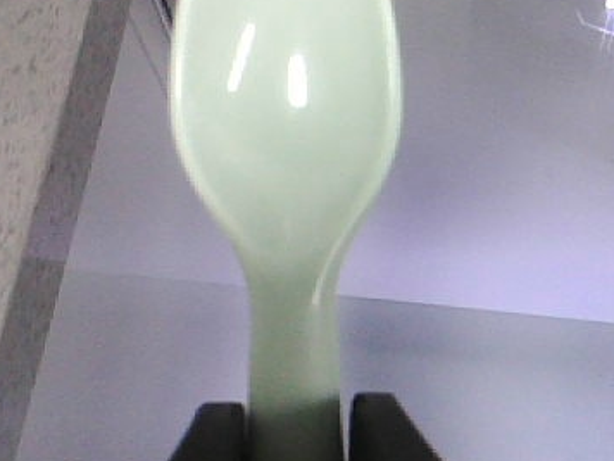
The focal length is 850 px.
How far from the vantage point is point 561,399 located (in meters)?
1.071

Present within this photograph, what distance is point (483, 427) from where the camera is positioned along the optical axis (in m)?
1.064

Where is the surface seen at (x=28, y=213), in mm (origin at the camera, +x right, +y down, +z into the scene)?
(-98, -6, 299)

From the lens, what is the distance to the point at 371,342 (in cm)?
111.6

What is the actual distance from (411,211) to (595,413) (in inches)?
18.25

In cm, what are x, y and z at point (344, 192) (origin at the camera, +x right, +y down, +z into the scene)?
(0.5, -0.5, 11.4)

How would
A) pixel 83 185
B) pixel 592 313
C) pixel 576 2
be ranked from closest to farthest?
1. pixel 83 185
2. pixel 576 2
3. pixel 592 313

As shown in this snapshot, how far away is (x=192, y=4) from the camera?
114 mm

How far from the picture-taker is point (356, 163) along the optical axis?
115mm

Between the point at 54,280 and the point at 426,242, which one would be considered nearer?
the point at 54,280

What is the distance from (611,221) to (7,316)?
1.890ft

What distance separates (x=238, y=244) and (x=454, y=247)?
74.0 cm

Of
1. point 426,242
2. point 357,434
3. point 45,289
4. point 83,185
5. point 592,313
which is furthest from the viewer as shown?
point 592,313

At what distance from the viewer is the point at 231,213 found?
0.114 m

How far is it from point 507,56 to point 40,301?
327 millimetres

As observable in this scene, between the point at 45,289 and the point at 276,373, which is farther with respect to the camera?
the point at 45,289

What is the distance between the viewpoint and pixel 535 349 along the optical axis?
1.097m

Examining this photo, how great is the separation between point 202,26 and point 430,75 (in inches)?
17.62

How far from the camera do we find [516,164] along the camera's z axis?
0.654 m

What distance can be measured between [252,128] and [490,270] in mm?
794

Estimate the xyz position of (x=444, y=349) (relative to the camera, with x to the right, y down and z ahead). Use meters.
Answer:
(0.177, 0.154, 1.105)

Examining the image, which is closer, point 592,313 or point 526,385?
point 592,313

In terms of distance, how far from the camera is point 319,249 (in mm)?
112
